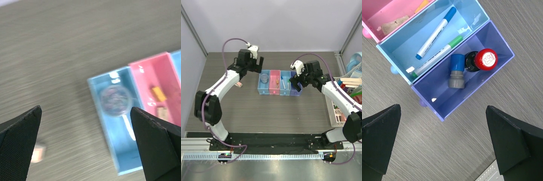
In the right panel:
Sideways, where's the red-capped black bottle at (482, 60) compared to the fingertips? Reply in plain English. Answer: The sideways correction needed to align the end effector with the red-capped black bottle at (482, 60) is 6.1 cm right.
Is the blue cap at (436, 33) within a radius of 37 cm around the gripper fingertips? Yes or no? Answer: Yes.
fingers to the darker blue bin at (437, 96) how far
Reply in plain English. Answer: The darker blue bin at (437, 96) lies roughly 15.2 cm from the fingertips.
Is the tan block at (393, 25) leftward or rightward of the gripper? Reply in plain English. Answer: Compared with the jaws, the tan block at (393, 25) is off to the left.
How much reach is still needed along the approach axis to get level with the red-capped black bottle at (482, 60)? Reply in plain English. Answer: The approach depth from the fingertips to the red-capped black bottle at (482, 60) is about 10.4 cm.
